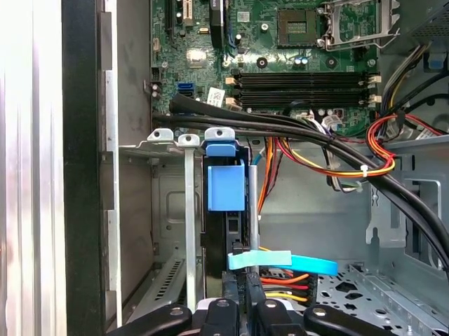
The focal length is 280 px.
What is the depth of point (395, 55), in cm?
30.8
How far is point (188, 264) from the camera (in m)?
0.165
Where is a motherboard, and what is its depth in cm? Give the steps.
Pixel: (248, 56)
Endpoints: (152, 64), (376, 68)
Size in pixels = sqrt((376 - 152)^2 + (68 - 64)^2) = 224 px
True size: about 24.3 cm
Depth = focal length * true size / size in pixels = 280 * 24.3 / 224 = 30.4 cm
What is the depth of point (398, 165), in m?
0.270
